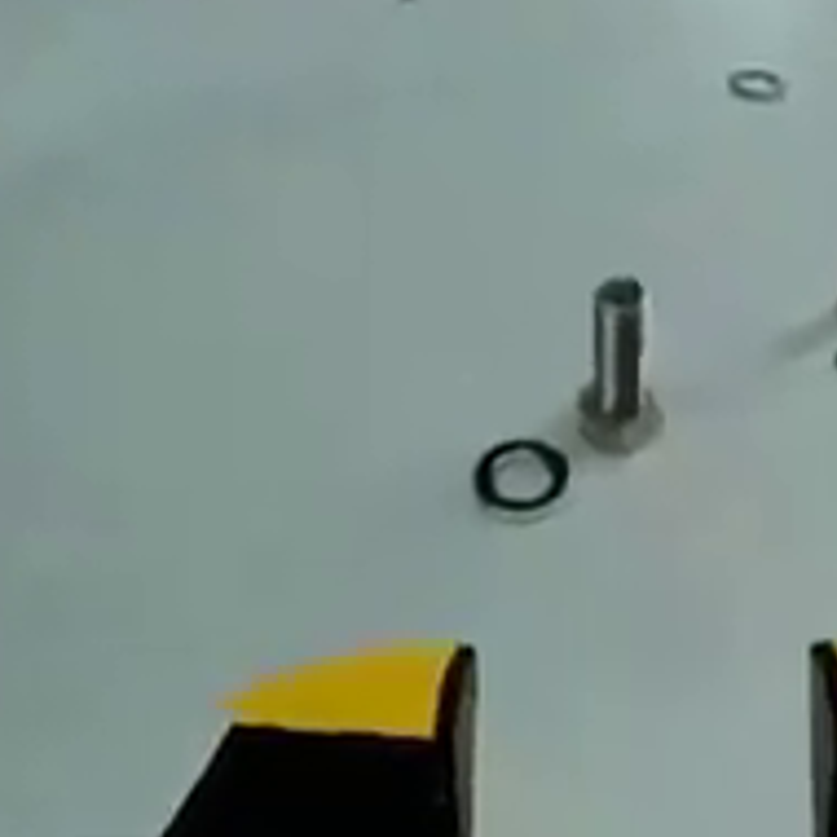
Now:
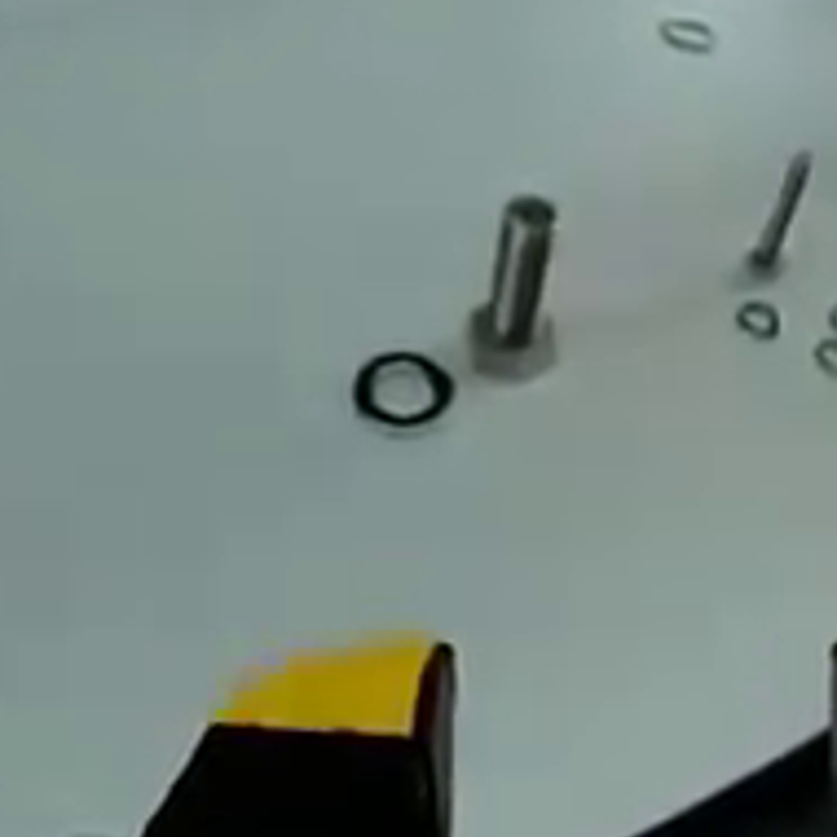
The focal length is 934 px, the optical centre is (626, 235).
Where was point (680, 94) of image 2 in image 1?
[754, 146]
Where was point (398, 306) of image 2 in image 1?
[506, 396]
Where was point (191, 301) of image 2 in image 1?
[305, 416]
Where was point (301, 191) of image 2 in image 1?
[398, 296]
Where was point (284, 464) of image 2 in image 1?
[410, 562]
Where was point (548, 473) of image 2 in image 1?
[666, 540]
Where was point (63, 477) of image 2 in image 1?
[200, 596]
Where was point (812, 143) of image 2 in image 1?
out of view
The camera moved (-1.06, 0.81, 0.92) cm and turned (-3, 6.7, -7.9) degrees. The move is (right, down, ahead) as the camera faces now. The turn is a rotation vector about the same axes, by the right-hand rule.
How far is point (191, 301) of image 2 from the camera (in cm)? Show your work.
Match in image 1: (305, 416)
Lens distortion: too large to triangulate
Depth by eye ≈ 33.5 cm
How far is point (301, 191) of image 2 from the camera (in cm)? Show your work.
Match in image 1: (398, 296)
Lens distortion: too large to triangulate
Depth by eye ≈ 39.3 cm
